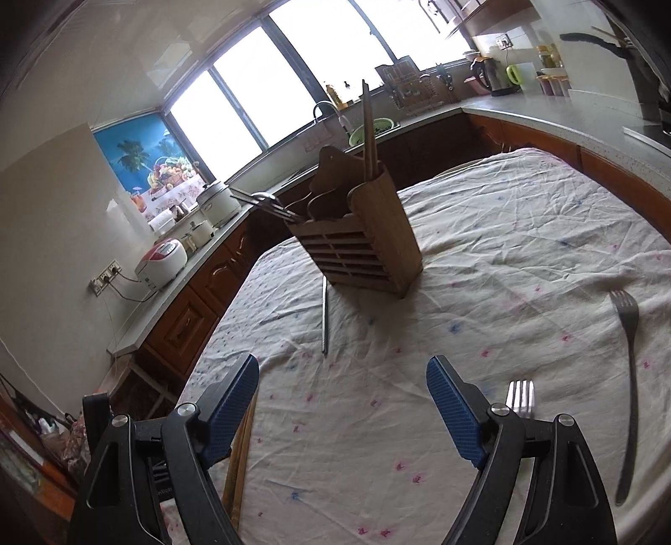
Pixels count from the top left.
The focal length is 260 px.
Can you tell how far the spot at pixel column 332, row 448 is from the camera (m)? ~0.195 m.
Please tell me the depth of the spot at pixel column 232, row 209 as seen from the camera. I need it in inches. ~66.7 in.
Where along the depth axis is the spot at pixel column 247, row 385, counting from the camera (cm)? ~10.0 cm.
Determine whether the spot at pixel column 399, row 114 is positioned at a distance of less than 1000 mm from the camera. No.
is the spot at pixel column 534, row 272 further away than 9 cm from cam Yes.
